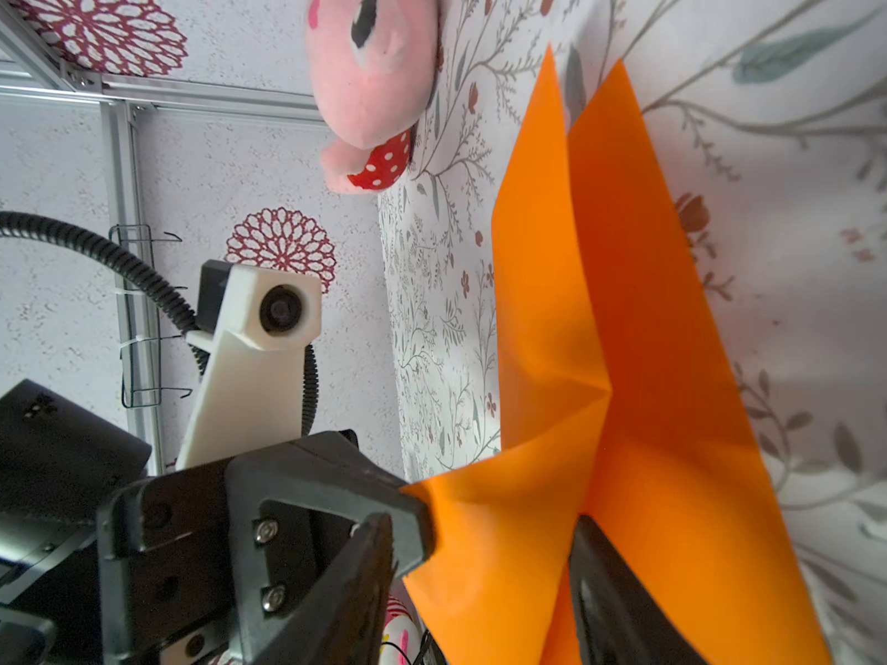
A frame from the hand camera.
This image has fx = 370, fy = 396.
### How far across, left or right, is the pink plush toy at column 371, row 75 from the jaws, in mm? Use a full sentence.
Lining my fingers up with the pink plush toy at column 371, row 75 takes a sideways move of 65 millimetres to the left.

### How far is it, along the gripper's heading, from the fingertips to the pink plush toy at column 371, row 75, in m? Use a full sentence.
Counting only the direction the gripper points, the pink plush toy at column 371, row 75 is ahead of the jaw tips by 0.212 metres.

